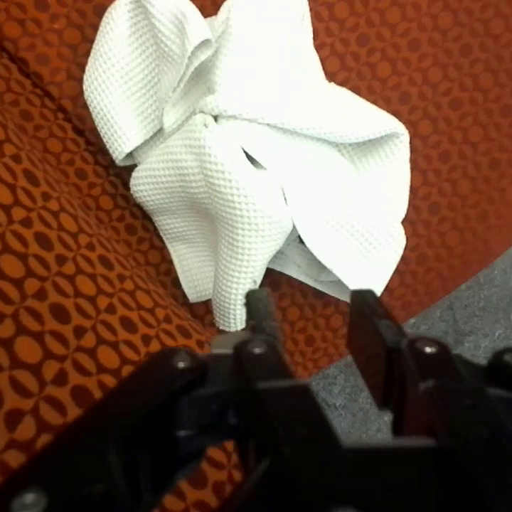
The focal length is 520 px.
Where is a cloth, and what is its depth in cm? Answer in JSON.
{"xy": [269, 155], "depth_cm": 38.4}
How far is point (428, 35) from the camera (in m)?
0.428
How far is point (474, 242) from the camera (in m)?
0.444
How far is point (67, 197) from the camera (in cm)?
30.1
